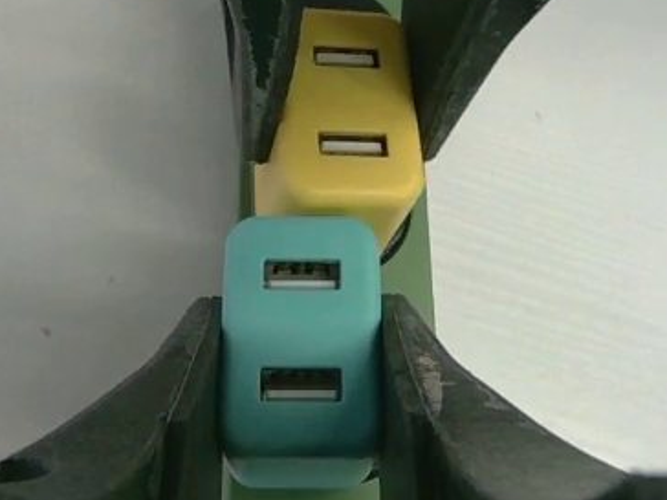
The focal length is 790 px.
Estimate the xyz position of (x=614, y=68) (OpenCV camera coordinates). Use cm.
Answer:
(9.6, -6.2, 27.0)

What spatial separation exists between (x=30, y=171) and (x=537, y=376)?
0.149m

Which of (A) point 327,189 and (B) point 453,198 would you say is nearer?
(A) point 327,189

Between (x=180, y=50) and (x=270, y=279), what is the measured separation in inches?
5.24

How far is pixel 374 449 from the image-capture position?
0.119m

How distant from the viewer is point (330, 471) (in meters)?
0.126

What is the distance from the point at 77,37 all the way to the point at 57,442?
179mm

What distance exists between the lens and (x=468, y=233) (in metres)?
0.232

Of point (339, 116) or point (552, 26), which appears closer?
point (339, 116)

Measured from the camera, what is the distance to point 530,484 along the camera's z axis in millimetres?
66

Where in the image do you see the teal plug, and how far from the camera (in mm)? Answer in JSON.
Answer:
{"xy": [301, 350], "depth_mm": 122}

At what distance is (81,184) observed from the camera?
21.4cm

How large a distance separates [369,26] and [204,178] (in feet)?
0.300

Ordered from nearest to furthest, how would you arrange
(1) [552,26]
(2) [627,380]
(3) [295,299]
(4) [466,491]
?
(4) [466,491]
(3) [295,299]
(2) [627,380]
(1) [552,26]

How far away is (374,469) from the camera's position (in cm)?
12.5

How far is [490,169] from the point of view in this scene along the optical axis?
243 millimetres

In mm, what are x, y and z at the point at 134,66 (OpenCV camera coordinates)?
(-60, -55, 233)

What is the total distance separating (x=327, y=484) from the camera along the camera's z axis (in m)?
0.132
